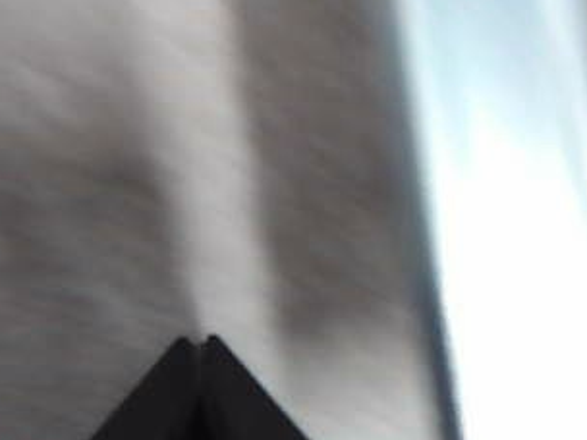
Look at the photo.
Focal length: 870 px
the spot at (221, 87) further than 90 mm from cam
yep
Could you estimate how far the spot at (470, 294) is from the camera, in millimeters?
100 mm
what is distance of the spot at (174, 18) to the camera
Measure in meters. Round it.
0.13 m
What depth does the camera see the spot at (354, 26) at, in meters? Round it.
0.14 m
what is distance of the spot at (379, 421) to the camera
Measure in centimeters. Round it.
15 cm
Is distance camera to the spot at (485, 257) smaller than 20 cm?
yep
